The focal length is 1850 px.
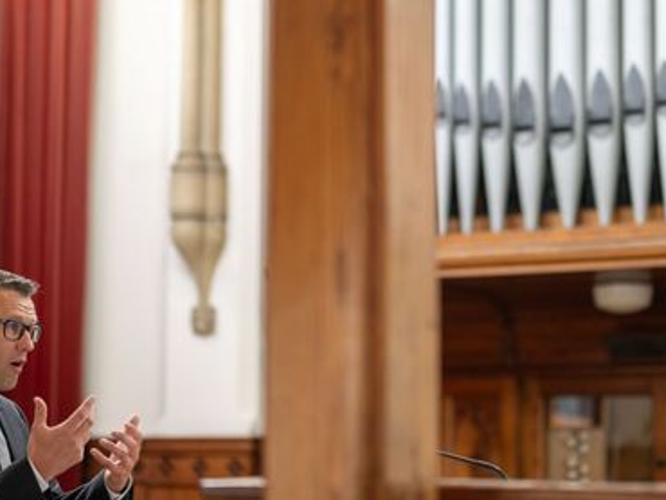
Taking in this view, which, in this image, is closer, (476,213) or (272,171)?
(272,171)

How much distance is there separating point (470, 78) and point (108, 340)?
1.83 metres

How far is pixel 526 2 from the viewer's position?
656cm

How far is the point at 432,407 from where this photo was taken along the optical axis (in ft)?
9.33

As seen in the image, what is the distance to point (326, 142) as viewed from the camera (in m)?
2.69

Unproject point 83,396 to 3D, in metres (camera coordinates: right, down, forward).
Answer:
(-0.97, 0.57, 7.25)

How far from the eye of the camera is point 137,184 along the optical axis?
7.34 meters

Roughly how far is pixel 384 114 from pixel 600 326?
4.42 meters

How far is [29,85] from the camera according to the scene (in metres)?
7.25

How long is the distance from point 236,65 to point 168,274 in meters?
0.86

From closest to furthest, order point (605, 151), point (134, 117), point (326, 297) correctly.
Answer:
point (326, 297)
point (605, 151)
point (134, 117)

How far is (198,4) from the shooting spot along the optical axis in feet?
23.7

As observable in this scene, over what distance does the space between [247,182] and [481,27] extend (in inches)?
46.0

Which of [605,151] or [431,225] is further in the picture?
[605,151]

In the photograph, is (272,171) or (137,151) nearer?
(272,171)

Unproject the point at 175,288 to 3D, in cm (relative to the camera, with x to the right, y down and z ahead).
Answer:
(-61, 15, 717)

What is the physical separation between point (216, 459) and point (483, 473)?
1.04 m

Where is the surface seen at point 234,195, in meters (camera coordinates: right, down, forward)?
(-0.38, -0.21, 7.18)

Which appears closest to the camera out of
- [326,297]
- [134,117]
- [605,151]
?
[326,297]

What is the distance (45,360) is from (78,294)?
11.6 inches

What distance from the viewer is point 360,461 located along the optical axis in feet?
8.65

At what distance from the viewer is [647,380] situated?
686 cm

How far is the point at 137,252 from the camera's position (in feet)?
24.0
